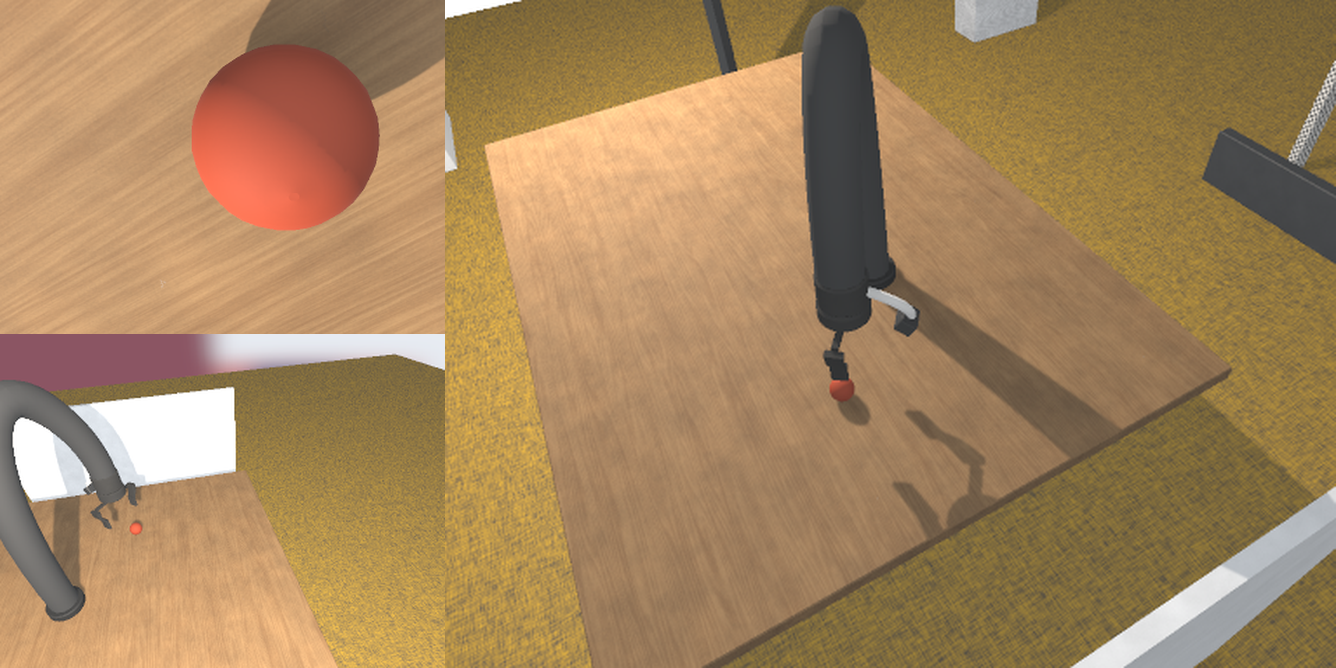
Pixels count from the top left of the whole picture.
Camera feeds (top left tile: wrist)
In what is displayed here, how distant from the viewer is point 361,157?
0.506 feet

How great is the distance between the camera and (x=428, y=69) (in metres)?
0.18

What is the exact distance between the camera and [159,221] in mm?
208

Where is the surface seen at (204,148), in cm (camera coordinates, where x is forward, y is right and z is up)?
(15.8, -0.4, 0.4)

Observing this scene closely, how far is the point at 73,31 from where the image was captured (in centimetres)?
17.2

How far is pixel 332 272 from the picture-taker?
0.725 feet

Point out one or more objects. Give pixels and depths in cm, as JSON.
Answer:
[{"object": "ball", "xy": [285, 136], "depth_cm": 14.8}]

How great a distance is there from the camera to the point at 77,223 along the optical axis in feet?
0.68

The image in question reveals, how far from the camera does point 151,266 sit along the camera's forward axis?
218 mm

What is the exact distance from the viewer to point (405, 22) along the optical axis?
0.17 m
